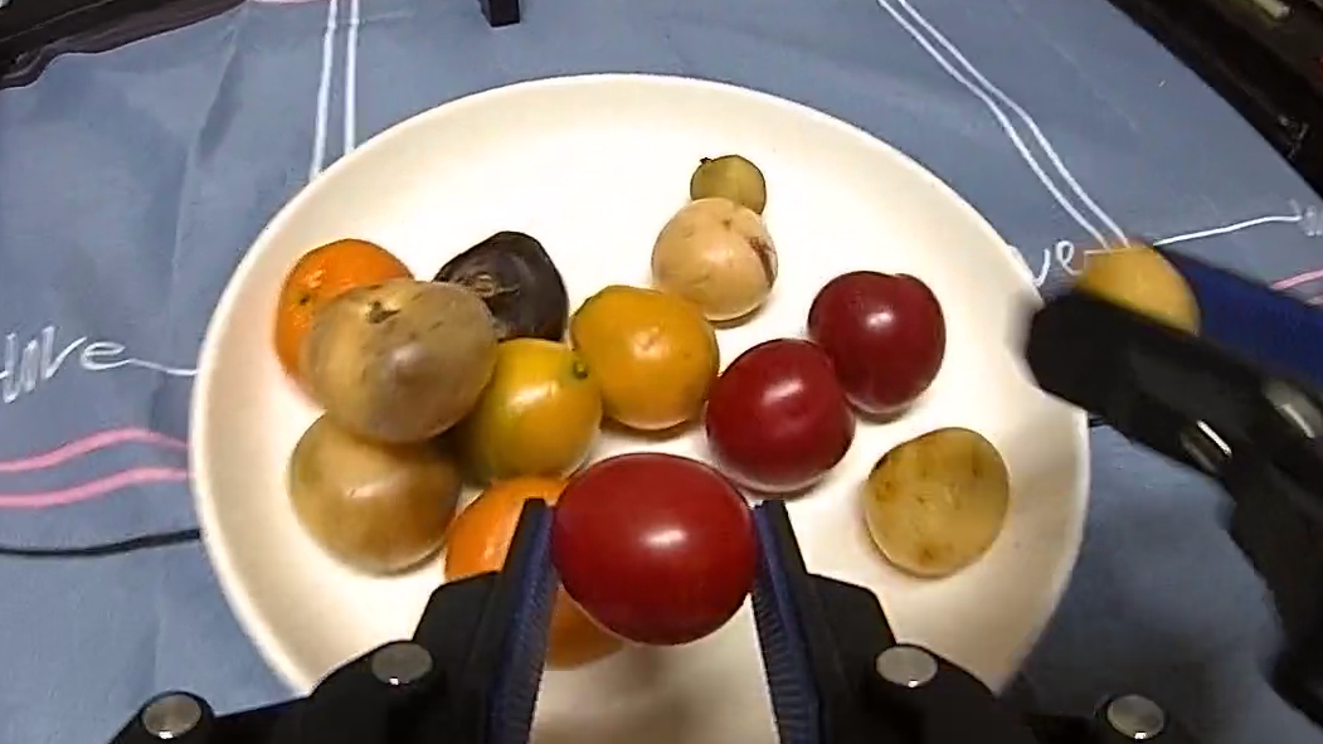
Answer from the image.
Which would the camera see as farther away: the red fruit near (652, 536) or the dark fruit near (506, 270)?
the dark fruit

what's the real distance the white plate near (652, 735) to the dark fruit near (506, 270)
0.134 meters

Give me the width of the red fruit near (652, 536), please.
0.029 meters

